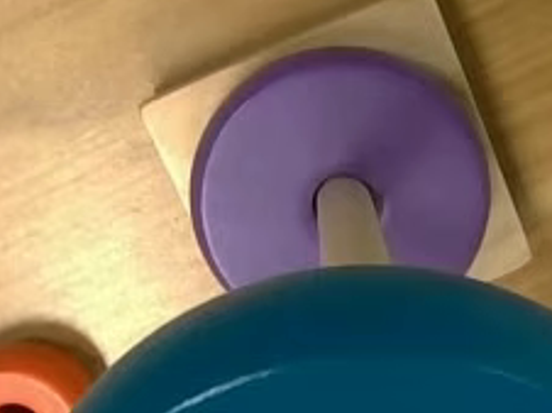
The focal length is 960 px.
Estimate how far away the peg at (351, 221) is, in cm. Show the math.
True size ≈ 1.3 cm
Edge pixels: (319, 225), (378, 219)
Apparent size = √((378 − 319)² + (225 − 219)²) = 59 px
Distance from the camera = focal length × true size ÷ apparent size = 960 × 1.3 ÷ 59 = 21.2 cm
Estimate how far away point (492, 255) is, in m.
0.27
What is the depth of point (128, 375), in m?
0.08
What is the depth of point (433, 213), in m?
0.25
